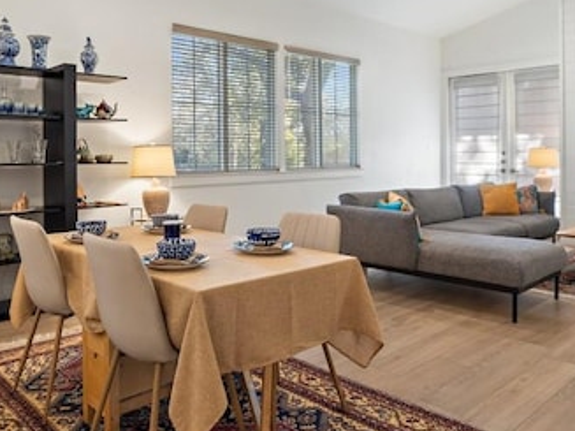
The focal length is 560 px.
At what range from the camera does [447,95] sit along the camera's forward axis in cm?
876

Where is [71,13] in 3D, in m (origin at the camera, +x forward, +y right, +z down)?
(4.37, -1.80, -1.68)

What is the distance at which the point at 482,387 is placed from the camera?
3.04 m

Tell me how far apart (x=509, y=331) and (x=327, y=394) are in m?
1.64

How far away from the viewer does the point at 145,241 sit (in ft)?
9.18

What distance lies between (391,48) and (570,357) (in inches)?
209

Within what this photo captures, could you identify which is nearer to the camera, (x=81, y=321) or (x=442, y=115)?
(x=81, y=321)

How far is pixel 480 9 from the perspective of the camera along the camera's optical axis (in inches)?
308

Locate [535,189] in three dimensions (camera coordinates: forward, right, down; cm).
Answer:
(687, 289, -34)

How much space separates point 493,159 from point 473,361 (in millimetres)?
5570

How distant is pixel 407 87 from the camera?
8088mm

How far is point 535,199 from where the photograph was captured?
22.4 feet

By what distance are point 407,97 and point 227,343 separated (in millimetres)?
6794

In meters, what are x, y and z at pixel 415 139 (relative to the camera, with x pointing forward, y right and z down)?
(8.34, 1.86, -1.14)

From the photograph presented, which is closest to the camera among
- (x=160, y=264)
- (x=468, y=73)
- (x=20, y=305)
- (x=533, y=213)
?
(x=160, y=264)

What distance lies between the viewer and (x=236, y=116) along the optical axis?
5.87 m

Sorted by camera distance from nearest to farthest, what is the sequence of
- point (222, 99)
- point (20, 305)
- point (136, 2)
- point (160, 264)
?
point (160, 264) → point (20, 305) → point (136, 2) → point (222, 99)

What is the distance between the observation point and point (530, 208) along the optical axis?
6.80m

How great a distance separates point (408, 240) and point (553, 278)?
1.20 metres

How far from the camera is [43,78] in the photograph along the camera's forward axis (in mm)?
4177

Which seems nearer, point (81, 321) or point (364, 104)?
point (81, 321)

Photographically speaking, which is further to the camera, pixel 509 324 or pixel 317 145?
pixel 317 145

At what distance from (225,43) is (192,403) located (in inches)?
178
